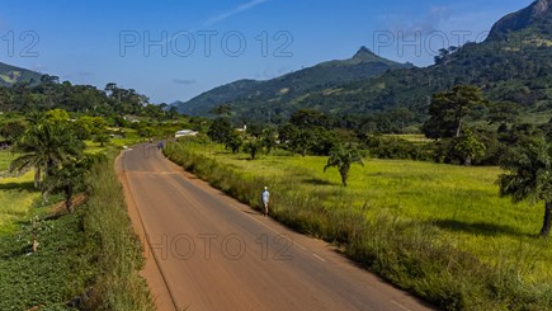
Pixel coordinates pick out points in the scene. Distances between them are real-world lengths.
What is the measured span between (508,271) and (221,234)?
11.3m

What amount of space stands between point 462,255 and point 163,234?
1197 cm

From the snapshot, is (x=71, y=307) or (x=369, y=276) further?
(x=369, y=276)

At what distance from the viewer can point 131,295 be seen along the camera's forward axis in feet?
30.8

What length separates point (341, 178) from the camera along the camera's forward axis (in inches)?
1763

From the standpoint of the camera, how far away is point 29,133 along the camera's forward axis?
4033 cm

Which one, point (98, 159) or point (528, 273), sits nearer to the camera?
point (528, 273)

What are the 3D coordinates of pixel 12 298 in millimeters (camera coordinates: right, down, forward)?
(-8281, 4506, 14563)

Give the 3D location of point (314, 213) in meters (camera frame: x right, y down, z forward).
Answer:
(1.59, 2.47, 20.43)

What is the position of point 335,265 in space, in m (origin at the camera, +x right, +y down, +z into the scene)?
(1.89, 3.54, 15.58)

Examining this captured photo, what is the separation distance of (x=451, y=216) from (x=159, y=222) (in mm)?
15957

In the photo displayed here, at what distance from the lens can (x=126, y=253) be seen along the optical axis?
13768mm

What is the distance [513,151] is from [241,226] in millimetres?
13659

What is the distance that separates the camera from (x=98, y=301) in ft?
34.0

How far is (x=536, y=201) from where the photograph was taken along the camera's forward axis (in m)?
22.5

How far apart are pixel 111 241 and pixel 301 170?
39825mm

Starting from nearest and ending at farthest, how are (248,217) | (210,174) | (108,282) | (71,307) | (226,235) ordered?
(108,282) → (71,307) → (226,235) → (248,217) → (210,174)

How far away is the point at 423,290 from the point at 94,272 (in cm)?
884

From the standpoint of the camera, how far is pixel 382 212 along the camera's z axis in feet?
85.4

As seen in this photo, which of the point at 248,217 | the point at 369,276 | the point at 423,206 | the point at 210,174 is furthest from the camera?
the point at 210,174

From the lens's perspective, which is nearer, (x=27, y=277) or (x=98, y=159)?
(x=27, y=277)

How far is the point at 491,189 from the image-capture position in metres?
39.1

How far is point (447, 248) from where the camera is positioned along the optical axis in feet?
46.1
